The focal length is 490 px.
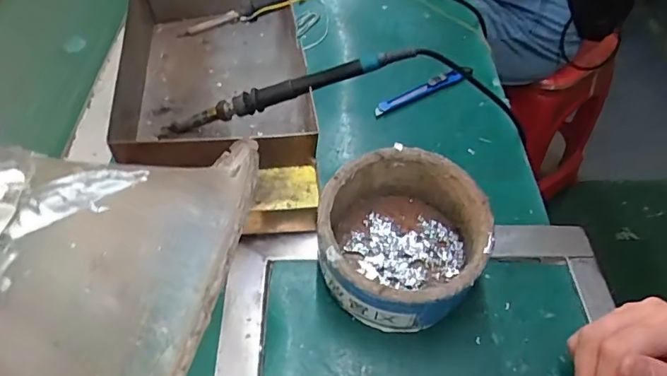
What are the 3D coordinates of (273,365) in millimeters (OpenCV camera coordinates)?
(-42, 125, 344)

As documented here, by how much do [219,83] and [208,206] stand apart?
32.4 cm

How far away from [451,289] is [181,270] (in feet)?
0.617

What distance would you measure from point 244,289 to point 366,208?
0.123m

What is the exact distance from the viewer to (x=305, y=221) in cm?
39.5

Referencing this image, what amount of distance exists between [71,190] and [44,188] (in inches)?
0.42

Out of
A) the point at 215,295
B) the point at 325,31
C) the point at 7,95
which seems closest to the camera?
the point at 215,295

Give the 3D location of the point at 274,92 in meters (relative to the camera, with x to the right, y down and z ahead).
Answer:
(-0.052, -0.085, 0.435)

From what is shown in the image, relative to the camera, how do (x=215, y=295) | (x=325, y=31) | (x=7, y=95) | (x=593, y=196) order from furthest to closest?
(x=593, y=196) → (x=7, y=95) → (x=325, y=31) → (x=215, y=295)

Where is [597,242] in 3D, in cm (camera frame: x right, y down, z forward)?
(72.5, 15.0, 134.5)

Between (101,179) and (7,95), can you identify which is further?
(7,95)

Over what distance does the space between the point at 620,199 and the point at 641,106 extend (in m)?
0.328

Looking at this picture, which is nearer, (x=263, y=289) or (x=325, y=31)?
(x=263, y=289)

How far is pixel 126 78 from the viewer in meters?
0.463

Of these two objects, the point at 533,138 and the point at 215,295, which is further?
the point at 533,138

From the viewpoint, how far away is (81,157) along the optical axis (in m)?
0.464

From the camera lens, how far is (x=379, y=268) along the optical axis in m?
0.385

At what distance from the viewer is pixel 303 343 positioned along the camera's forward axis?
0.356 metres

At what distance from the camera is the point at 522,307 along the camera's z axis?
37.5 cm

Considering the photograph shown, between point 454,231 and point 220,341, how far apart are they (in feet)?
0.657

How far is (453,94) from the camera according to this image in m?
0.529

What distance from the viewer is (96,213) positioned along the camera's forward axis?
0.669ft

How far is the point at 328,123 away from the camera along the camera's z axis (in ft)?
1.558
